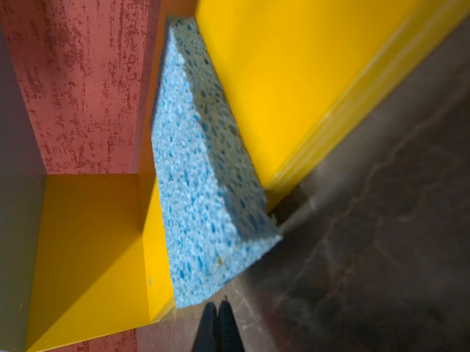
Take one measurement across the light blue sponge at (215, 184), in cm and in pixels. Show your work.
True size ≈ 11.5 cm
Edge pixels: (192, 17), (229, 281)
Apparent size = sqrt((229 - 192)^2 + (281 - 17)^2) = 267 px
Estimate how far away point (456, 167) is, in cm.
4.3
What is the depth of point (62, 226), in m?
0.299
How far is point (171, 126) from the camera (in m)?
0.117
